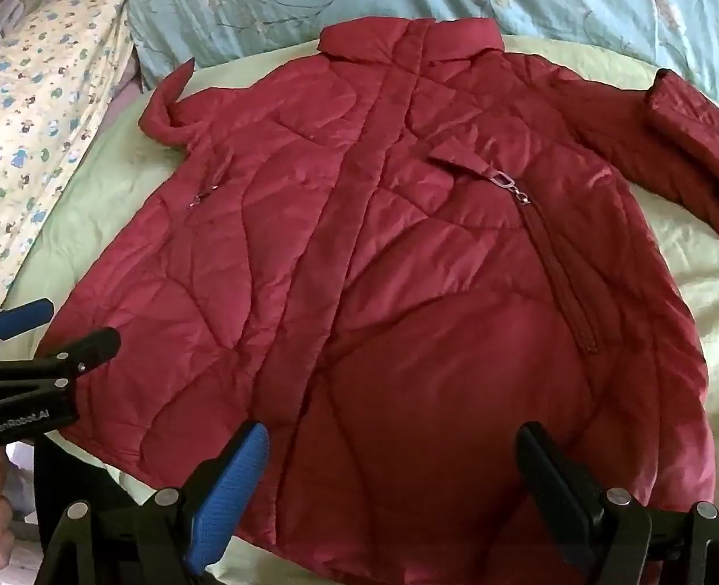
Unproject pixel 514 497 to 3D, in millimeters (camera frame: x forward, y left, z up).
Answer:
(118, -64, -84)

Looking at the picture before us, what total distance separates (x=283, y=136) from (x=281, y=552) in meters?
0.358

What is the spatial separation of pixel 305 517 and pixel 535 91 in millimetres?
440

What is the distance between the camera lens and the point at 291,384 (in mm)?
195

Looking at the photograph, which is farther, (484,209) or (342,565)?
(484,209)

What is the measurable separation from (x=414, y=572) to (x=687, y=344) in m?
0.156

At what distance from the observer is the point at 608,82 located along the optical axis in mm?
344

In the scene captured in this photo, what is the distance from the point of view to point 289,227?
263 mm

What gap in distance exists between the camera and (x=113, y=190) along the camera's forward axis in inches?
17.49

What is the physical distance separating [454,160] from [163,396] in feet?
0.917

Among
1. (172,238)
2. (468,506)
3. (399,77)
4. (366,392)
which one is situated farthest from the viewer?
(399,77)

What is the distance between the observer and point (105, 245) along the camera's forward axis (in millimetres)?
383

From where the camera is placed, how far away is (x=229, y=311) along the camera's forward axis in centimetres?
23.3

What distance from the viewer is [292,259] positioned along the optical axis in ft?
0.806

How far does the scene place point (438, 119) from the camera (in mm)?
319

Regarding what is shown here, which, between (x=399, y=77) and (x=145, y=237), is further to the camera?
(x=399, y=77)

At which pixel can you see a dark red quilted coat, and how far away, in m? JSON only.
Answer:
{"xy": [382, 279], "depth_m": 0.216}

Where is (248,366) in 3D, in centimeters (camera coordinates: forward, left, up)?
(21.2, 7.1, -4.5)

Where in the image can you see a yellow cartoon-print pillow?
(21, 99)
